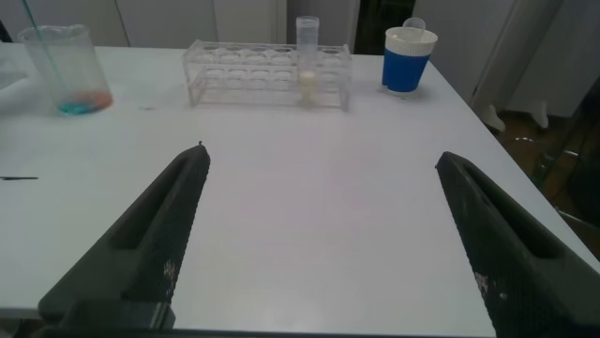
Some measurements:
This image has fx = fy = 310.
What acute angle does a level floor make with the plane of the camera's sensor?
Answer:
50°
